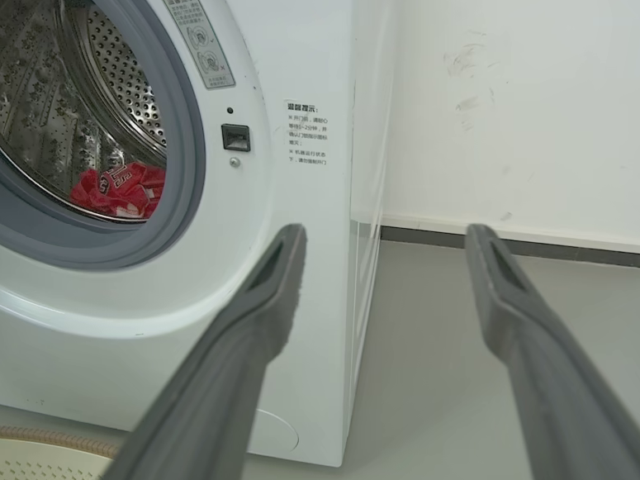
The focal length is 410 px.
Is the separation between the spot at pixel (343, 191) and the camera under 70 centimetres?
Yes
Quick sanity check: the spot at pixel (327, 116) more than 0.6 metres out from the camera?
No
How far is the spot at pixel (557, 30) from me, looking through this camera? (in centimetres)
Approximately 68.6 centimetres
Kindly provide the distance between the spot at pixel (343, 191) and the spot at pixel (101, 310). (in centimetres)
Approximately 34.4 centimetres
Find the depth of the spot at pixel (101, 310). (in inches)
Approximately 20.0 inches
